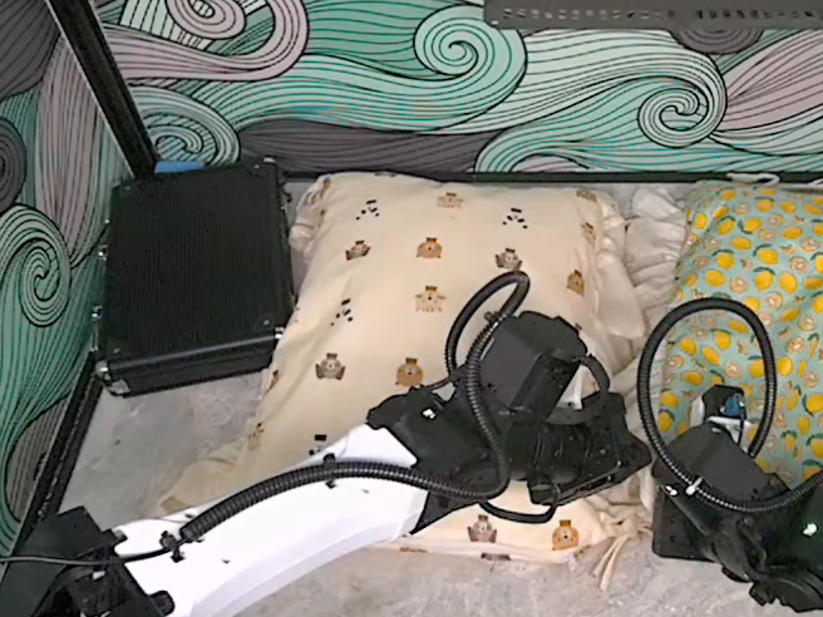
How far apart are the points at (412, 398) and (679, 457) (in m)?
0.192
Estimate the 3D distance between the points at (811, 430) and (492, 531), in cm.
34.7
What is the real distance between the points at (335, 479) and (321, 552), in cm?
4.1
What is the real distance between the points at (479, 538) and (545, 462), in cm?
23.3
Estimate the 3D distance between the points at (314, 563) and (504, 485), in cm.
12.9
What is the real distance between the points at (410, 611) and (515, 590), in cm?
10.1
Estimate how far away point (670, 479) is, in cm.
65.9
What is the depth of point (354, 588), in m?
0.883
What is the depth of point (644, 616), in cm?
86.6
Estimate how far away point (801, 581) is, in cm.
59.8
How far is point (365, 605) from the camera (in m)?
0.870
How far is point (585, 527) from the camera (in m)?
0.875
